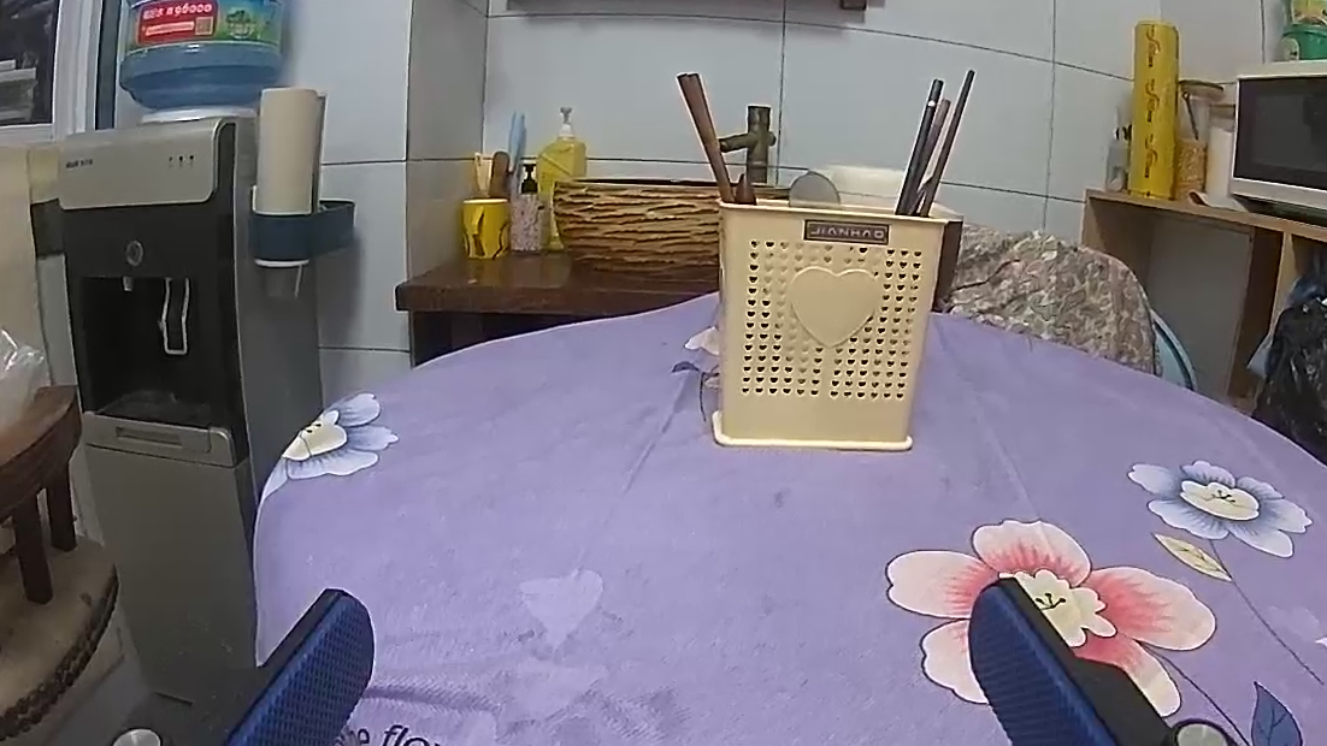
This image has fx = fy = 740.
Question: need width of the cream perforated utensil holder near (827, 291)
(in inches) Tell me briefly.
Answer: Measured across, the cream perforated utensil holder near (827, 291) comes to 5.2 in.

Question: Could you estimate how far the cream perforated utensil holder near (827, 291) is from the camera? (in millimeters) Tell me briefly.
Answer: The range from the camera to the cream perforated utensil holder near (827, 291) is 443 mm.

